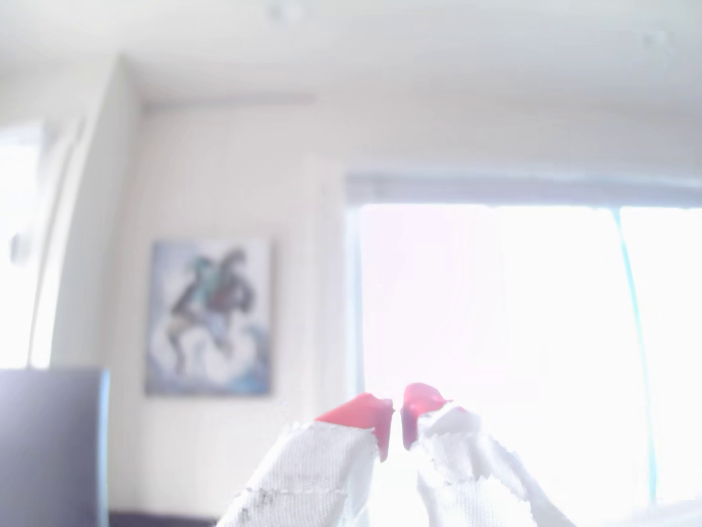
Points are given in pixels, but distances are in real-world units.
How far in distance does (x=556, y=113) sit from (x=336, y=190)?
81.2cm

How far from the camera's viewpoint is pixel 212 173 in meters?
1.814

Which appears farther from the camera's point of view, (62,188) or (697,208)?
(697,208)

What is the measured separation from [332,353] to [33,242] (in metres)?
0.897

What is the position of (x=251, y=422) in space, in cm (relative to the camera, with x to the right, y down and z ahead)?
(-26.1, 41.8, 152.1)

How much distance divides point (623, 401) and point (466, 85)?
43.53 inches

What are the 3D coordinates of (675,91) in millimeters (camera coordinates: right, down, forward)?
(1172, -631, 1781)

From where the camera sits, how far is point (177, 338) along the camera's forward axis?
1.610 metres

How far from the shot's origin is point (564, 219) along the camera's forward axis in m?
1.749

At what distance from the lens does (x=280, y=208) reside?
1.757 m

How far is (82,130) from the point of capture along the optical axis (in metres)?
1.589

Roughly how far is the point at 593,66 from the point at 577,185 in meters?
0.413

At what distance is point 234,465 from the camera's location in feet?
4.852

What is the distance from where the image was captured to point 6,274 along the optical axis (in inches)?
56.81

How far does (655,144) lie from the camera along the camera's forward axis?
6.075 feet

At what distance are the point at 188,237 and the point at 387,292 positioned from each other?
23.74 inches

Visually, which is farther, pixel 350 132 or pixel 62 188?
pixel 350 132

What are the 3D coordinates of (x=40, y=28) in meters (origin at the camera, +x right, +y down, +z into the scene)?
(-0.967, -0.746, 1.505)

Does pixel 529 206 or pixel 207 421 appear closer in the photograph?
pixel 207 421

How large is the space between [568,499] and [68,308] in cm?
145.2

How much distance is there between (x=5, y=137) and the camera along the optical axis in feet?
5.323
